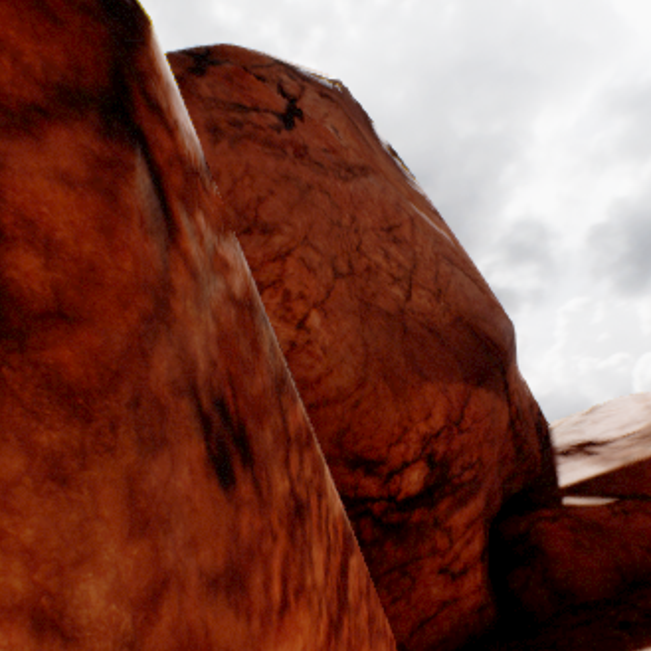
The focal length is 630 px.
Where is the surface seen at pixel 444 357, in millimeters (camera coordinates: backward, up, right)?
(-10665, -560, 2001)

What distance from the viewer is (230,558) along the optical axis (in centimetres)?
207

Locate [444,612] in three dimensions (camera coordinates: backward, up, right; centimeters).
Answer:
(-1008, -472, 194)

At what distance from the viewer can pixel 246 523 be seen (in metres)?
2.26

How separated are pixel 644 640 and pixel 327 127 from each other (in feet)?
33.6

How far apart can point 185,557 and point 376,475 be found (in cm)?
775

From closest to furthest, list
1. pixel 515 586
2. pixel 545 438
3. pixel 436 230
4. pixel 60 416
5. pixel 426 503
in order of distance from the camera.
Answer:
pixel 60 416, pixel 426 503, pixel 515 586, pixel 436 230, pixel 545 438

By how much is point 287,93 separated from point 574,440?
32.1 ft

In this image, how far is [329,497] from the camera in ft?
11.2

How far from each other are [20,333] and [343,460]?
7.97 metres

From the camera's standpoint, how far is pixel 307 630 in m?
2.68

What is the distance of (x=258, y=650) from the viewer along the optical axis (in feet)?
7.04

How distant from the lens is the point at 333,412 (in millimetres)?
8866

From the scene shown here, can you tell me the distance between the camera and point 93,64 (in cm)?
195

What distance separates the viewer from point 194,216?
233 centimetres

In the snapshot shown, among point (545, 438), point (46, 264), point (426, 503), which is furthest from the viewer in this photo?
point (545, 438)

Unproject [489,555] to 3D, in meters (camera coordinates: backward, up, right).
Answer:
(-11.39, -4.25, 3.02)

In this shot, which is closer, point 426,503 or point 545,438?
point 426,503

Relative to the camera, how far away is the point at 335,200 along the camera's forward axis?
1075 centimetres

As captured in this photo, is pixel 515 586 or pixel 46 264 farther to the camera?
pixel 515 586

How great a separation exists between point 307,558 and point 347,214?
28.1 ft

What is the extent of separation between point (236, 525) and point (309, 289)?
683 centimetres

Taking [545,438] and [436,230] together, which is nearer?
[436,230]
